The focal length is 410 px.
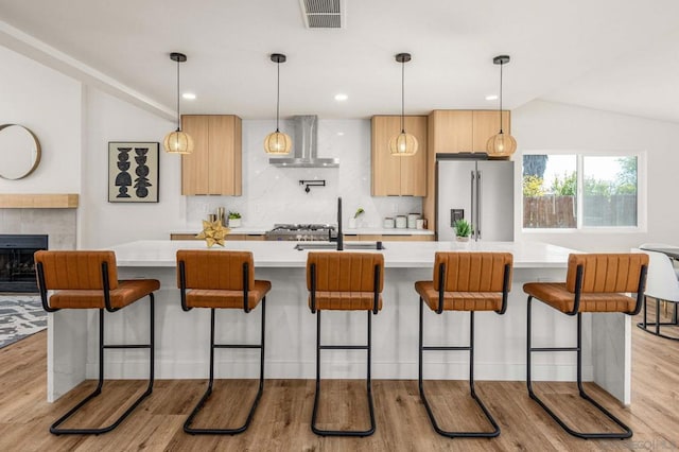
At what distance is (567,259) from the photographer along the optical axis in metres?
2.59

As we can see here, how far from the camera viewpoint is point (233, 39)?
3.10 m

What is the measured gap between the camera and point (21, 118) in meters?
5.57

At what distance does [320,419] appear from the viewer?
7.60 feet

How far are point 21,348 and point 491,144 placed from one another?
440 centimetres

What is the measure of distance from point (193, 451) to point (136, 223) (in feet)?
14.6

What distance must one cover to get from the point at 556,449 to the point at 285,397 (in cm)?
152

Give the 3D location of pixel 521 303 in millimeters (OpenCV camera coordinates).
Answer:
(1242, 532, 2795)

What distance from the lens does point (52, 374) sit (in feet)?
8.34

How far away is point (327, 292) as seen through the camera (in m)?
2.30

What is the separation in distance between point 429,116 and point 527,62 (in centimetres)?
189

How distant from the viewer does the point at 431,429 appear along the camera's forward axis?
2230mm

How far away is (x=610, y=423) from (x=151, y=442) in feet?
8.12

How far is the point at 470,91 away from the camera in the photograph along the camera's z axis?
14.3ft

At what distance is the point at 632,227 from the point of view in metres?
5.70

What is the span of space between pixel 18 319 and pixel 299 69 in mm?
3906

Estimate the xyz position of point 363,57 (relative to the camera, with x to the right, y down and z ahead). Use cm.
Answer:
(20, -141, 344)

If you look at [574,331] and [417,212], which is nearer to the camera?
[574,331]

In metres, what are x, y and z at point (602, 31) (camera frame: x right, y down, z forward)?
(1.87, -1.39, 2.92)

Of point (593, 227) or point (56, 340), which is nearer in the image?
point (56, 340)

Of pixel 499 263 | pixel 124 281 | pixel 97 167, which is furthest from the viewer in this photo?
pixel 97 167

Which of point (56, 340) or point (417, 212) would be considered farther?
point (417, 212)

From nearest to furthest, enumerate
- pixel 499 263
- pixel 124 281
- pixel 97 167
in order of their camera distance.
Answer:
1. pixel 499 263
2. pixel 124 281
3. pixel 97 167
